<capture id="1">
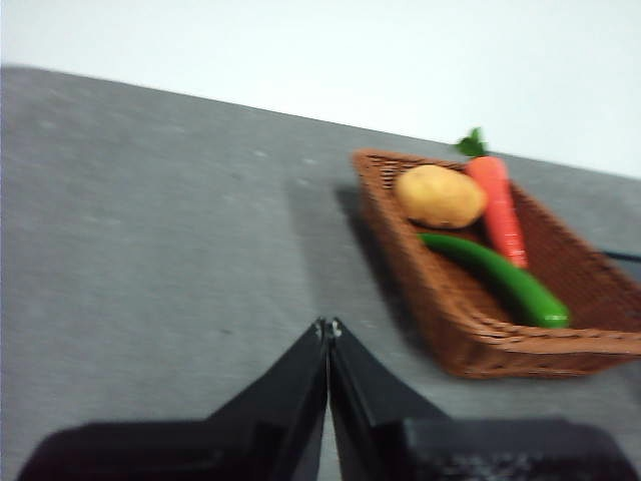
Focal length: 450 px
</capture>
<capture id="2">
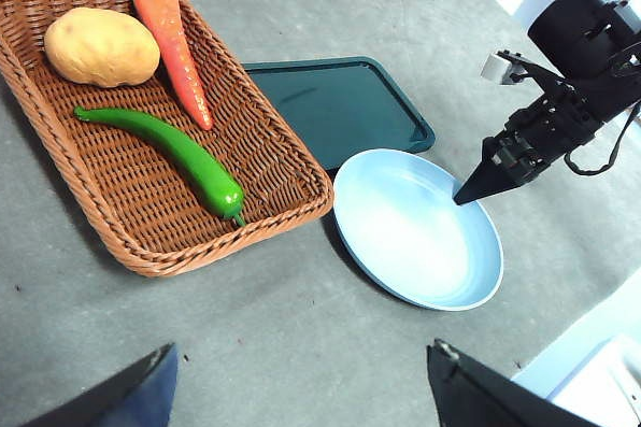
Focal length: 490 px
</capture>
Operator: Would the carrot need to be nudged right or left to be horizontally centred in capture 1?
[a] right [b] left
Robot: b
